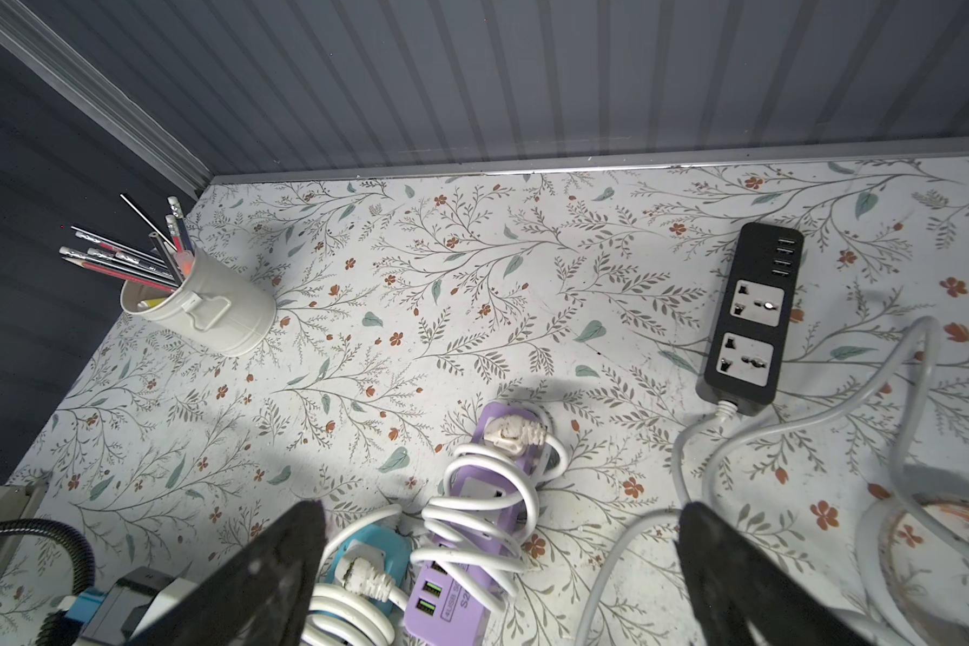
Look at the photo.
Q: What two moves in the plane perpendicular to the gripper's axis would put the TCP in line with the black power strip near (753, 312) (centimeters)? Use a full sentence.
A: The sideways and vertical offset from the gripper's axis to the black power strip near (753, 312) is 20.5 cm to the right and 4.5 cm down.
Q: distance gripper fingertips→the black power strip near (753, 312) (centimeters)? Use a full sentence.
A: The black power strip near (753, 312) lies roughly 29.7 cm from the fingertips.
